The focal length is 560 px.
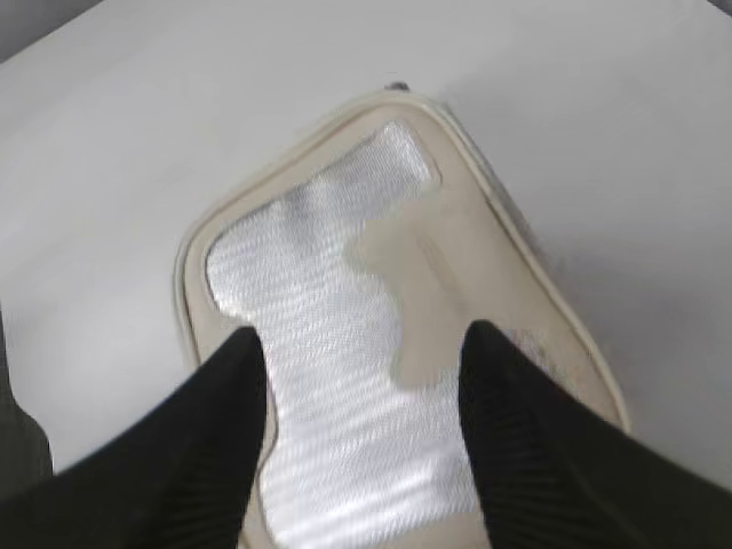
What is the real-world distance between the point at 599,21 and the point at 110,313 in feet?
1.496

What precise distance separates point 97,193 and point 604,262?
450 mm

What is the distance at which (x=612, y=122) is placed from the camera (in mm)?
396

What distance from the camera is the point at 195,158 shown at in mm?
508

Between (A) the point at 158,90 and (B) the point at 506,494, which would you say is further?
(A) the point at 158,90

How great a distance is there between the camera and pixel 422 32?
0.478 metres

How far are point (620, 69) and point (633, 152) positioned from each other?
0.070m

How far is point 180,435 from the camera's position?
79 millimetres

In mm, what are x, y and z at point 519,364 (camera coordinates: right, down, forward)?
(26, 19, 98)

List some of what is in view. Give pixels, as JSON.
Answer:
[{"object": "lid", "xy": [331, 310]}]

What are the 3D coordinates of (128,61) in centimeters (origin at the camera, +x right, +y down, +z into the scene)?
(-25.6, -20.6, 60.4)

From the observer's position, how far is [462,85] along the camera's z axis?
0.450 m

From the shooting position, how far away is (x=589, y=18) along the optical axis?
0.437 meters

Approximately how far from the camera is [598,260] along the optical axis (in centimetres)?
36.9

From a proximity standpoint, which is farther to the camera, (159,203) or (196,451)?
(159,203)

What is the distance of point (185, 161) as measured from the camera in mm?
511

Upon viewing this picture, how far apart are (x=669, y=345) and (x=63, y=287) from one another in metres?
0.482

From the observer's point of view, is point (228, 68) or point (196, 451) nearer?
point (196, 451)
